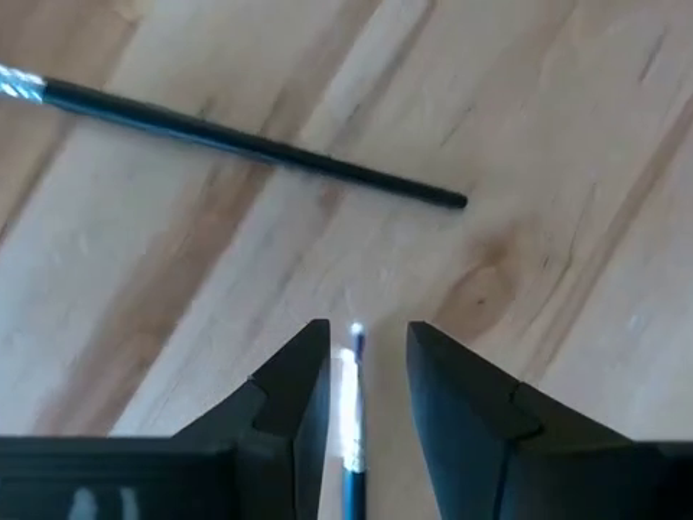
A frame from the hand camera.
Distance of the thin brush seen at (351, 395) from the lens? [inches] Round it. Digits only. 5
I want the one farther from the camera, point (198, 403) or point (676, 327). point (676, 327)
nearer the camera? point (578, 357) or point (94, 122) point (94, 122)
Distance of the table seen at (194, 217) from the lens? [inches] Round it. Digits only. 4
